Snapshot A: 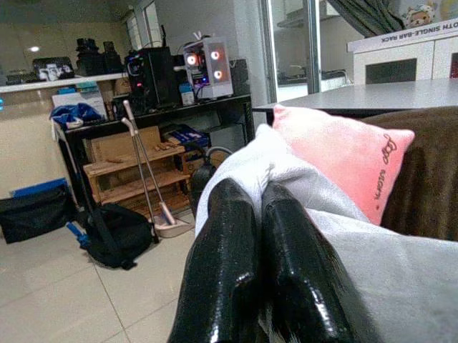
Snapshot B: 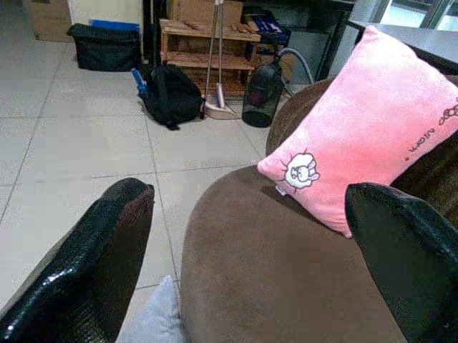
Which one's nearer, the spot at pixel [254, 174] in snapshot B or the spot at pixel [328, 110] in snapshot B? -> the spot at pixel [328, 110] in snapshot B
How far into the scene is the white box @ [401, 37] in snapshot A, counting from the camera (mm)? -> 1204 mm
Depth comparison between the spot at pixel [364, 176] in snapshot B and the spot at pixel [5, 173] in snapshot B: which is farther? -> the spot at pixel [5, 173] in snapshot B
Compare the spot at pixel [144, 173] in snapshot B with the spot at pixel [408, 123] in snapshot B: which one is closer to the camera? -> the spot at pixel [408, 123] in snapshot B
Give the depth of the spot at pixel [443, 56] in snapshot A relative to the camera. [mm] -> 1119 mm
